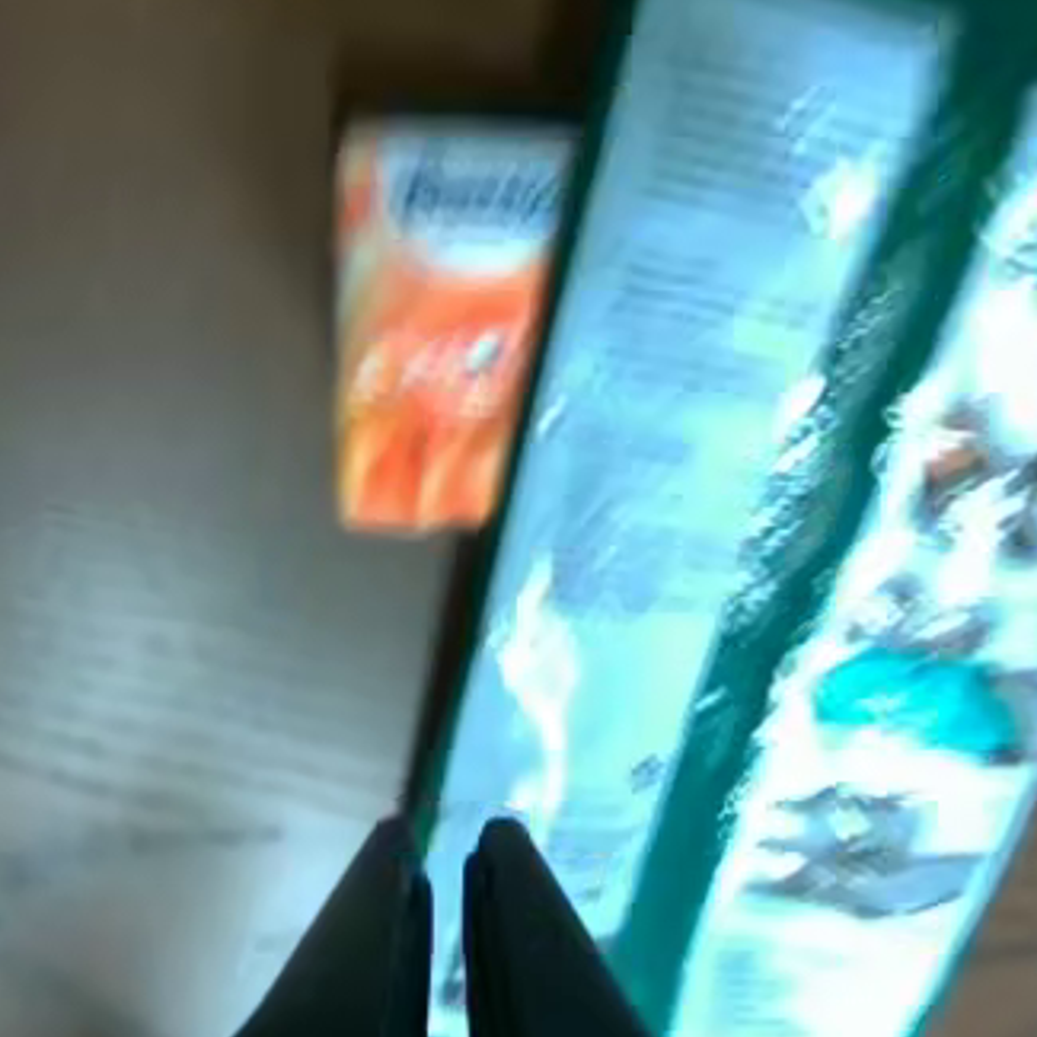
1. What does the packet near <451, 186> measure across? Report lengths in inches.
1.5
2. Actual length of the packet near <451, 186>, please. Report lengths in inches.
3.0
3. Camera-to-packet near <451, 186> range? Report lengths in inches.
7.6
